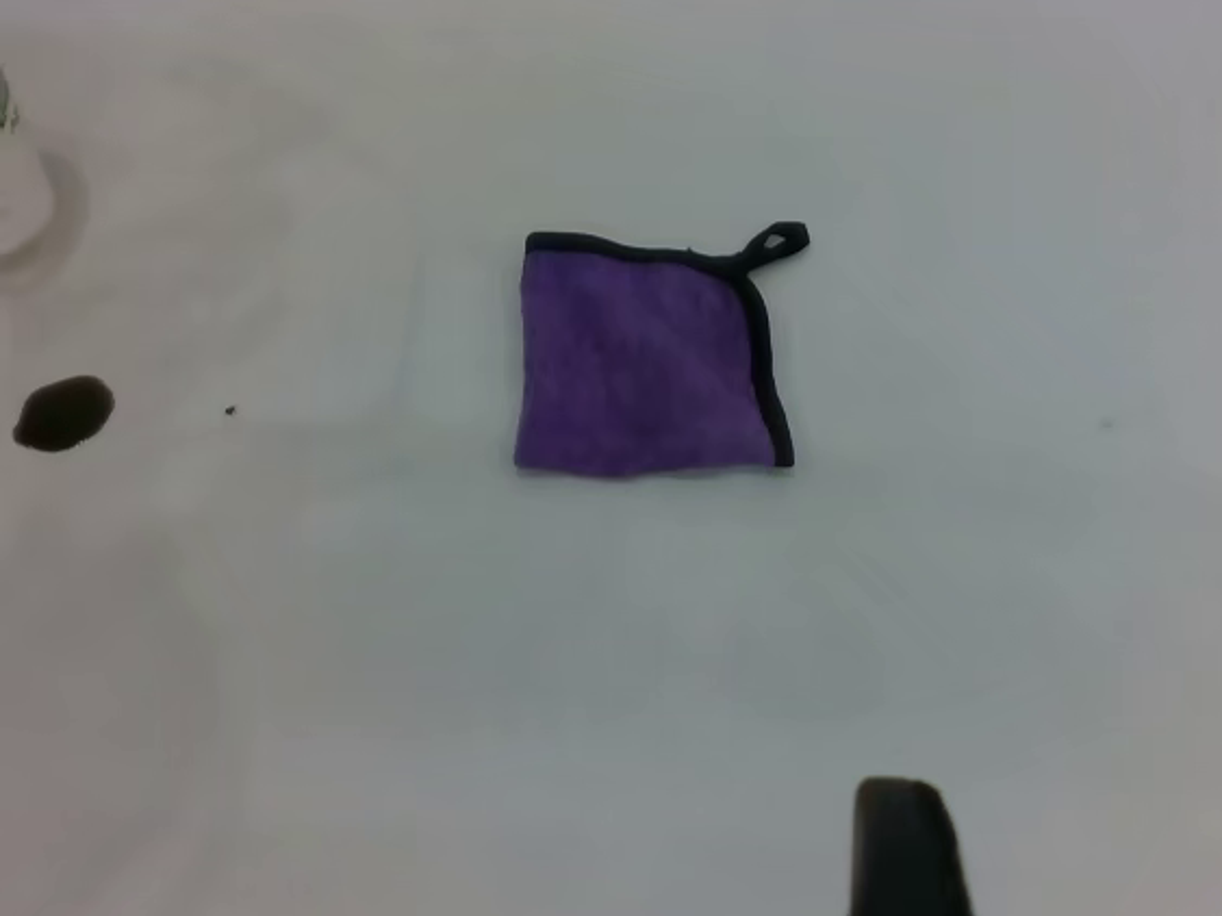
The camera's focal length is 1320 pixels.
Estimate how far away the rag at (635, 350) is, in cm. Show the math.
Actual size ≈ 10.8 cm
Endpoints: (524, 350), (771, 350)
Apparent size = 771 - 524 = 247 px
Distance = focal length * actual size / apparent size = 1320 * 10.8 / 247 = 57.7 cm
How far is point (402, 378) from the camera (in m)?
0.573
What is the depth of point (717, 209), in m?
0.626
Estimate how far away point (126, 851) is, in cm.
46.8
